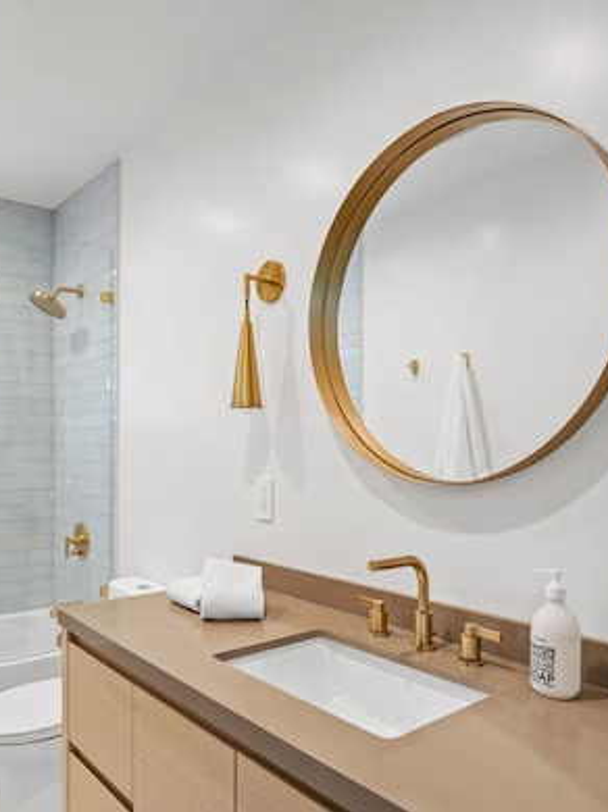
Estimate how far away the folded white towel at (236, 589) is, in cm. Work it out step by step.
Endpoints: (200, 589), (264, 589)
Actual size ~ 15.5 cm
Size in the image = 264 - 200 = 64 px
Focal length ~ 650 px
Depth = focal length * actual size / size in the image = 650 * 15.5 / 64 = 157.4 cm
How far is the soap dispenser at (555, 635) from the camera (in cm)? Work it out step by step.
Endpoints: (555, 569), (555, 699)
Actual size ~ 21.5 cm
Size in the image = 699 - 569 = 130 px
Depth = focal length * actual size / size in the image = 650 * 21.5 / 130 = 107.5 cm
